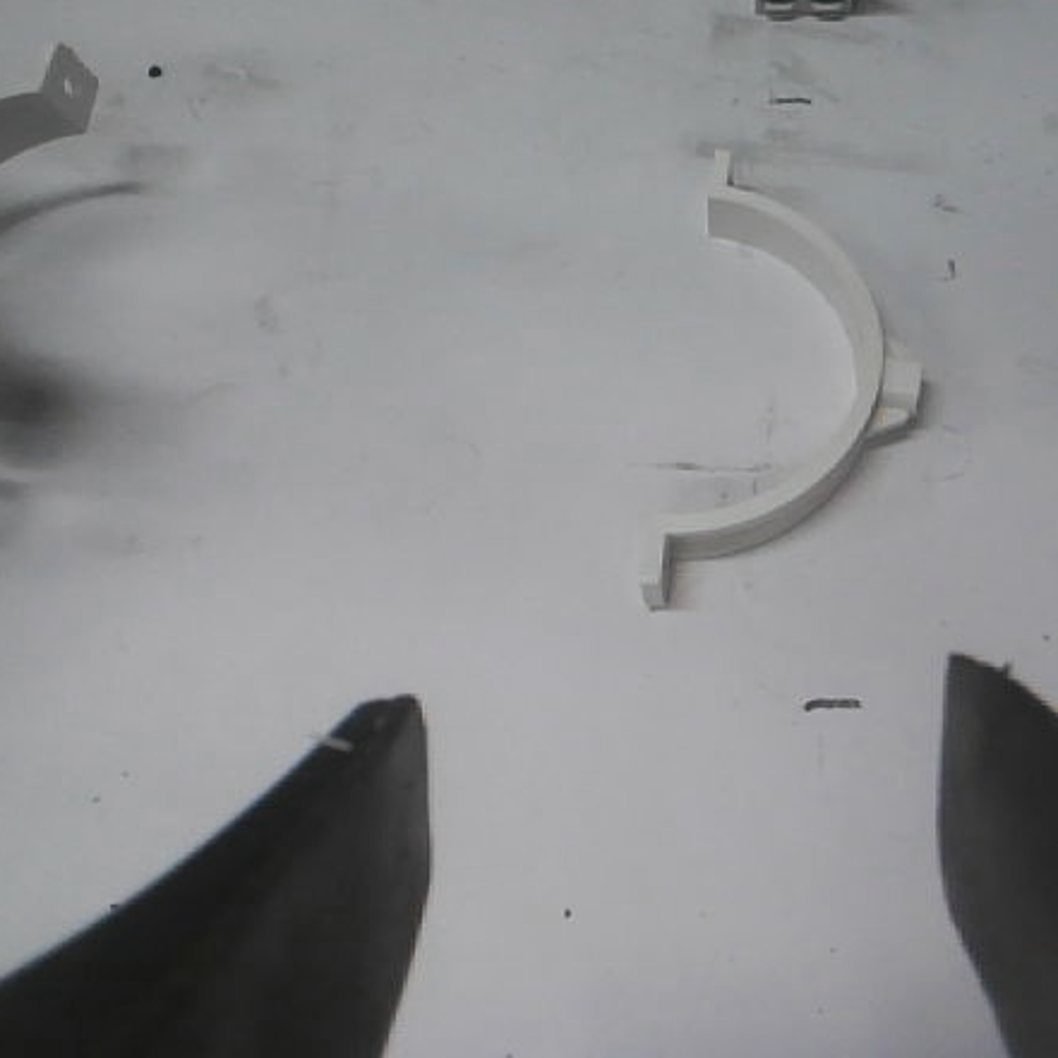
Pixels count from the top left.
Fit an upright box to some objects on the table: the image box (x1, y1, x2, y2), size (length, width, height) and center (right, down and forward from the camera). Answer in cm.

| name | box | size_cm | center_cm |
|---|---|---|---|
| white semicircular plastic bracket | [641, 151, 921, 609] | [15.7, 7.3, 1.7] | [8.2, -4.7, 35.0] |

